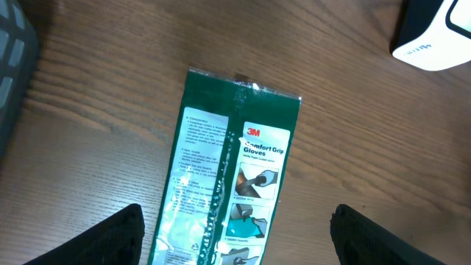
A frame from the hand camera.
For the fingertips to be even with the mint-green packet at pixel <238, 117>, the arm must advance 0.19 m.
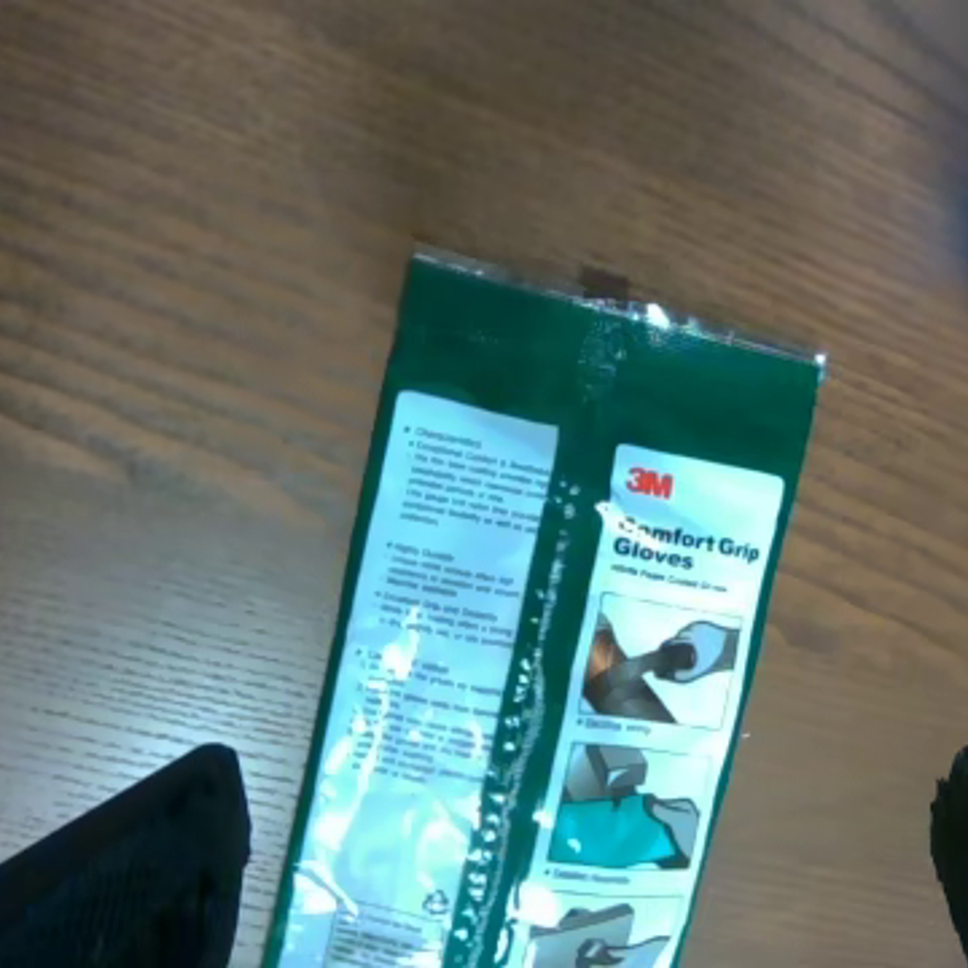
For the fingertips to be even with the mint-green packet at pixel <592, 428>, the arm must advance 0.19 m.
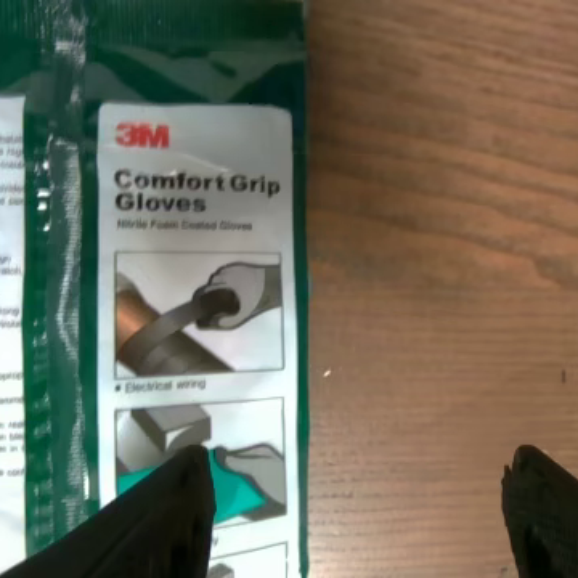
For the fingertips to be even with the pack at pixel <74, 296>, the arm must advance 0.07 m.
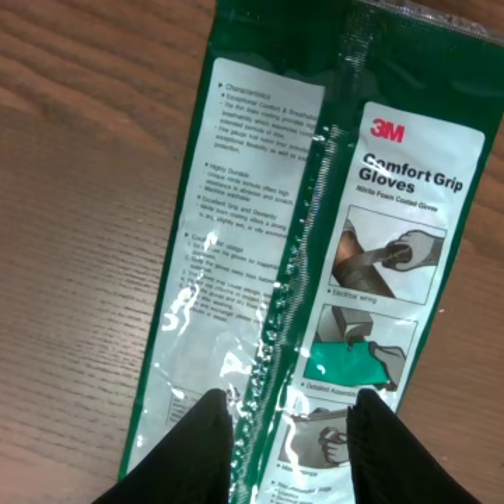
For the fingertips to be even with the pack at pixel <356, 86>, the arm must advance 0.15 m.
